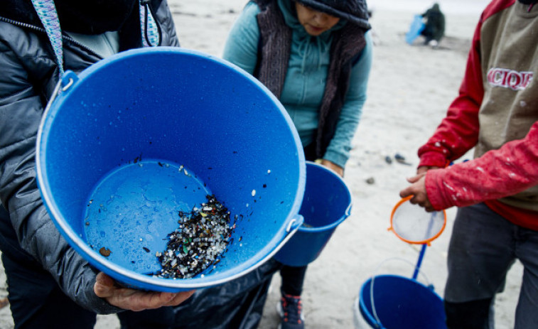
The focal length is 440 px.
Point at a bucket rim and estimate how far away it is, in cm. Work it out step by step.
Location: (121, 270)
Edges: (38, 133), (285, 240)
Size in the image = sqrt((285 - 38)^2 + (240 - 133)^2) = 269 px
Real size ≈ 27.4 cm
Distance = focal length * real size / size in the image = 440 * 27.4 / 269 = 44.8 cm
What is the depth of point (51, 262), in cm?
54.2
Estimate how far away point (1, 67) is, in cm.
51.2
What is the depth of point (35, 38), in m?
0.535
